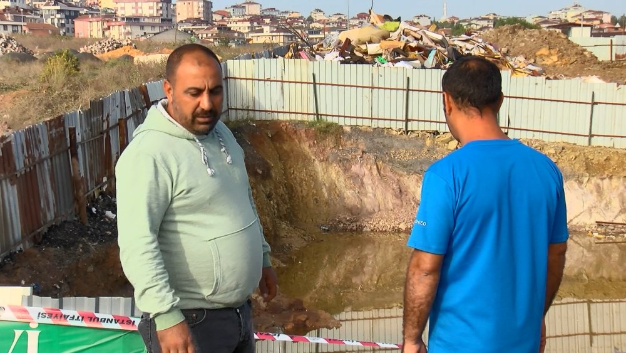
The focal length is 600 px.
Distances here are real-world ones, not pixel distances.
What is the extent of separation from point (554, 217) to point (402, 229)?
1080cm

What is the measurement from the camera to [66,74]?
14930 mm

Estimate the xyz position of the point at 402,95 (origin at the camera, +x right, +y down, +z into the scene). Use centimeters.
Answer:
(212, -190, 1420)

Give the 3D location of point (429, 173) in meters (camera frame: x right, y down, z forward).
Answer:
(0.46, -0.01, 2.38)

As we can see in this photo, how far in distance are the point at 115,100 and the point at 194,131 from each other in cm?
662

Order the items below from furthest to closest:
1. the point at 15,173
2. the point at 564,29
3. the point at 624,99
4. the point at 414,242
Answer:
the point at 564,29
the point at 624,99
the point at 15,173
the point at 414,242

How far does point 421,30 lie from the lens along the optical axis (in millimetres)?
18047

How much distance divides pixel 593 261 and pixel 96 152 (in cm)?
931

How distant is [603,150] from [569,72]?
10458mm

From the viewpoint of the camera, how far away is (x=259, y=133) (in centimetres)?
1397

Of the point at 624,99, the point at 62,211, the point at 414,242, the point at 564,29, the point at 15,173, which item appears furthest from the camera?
the point at 564,29

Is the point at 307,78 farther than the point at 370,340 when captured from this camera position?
Yes

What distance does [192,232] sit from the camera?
8.32ft

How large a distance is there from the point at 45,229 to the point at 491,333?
590 cm

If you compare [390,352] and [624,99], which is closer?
[390,352]

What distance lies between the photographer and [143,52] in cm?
3166

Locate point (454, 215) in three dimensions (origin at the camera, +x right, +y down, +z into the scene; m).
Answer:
(0.55, 0.15, 2.35)

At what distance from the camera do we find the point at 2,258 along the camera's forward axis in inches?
237

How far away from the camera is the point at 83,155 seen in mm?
7906

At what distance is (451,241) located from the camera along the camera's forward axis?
240cm

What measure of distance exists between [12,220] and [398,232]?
8.67 m

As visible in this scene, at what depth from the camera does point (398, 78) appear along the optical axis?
1413 cm

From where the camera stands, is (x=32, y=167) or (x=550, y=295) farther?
(x=32, y=167)
